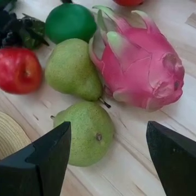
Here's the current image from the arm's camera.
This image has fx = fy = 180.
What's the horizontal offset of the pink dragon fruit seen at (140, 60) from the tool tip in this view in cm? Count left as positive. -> -3.6
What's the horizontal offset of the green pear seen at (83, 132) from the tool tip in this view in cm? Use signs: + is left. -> +2.2
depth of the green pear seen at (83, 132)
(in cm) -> 19.8
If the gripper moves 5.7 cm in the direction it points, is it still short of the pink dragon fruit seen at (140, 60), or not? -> yep
